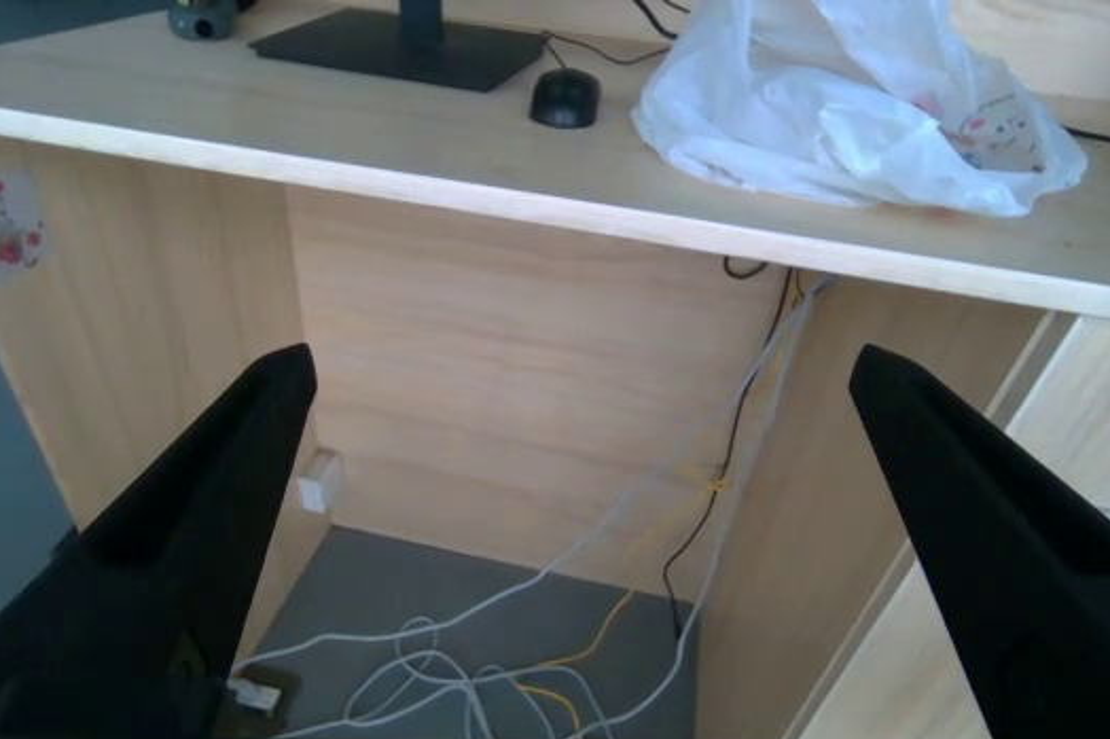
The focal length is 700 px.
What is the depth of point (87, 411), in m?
0.741
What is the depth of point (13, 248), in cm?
60.8
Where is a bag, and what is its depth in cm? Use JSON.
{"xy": [822, 98], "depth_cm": 36.9}
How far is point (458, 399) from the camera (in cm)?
112.1
